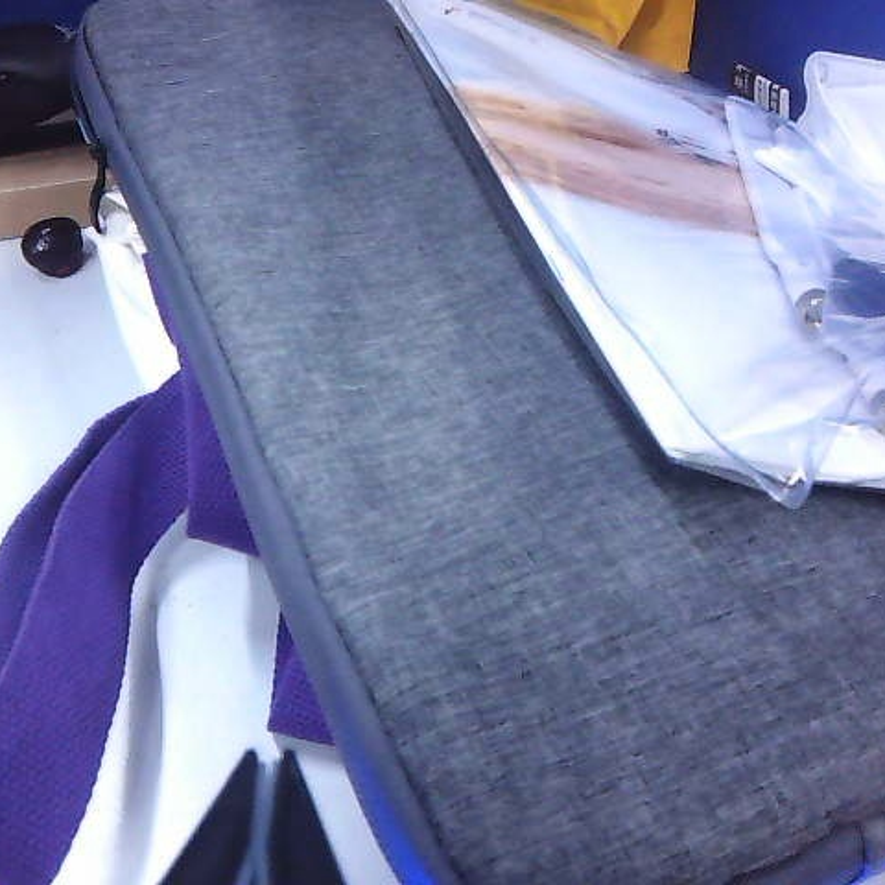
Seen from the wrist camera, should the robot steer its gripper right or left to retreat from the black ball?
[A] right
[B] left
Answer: [A]
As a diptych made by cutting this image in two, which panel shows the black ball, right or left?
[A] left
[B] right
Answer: [A]
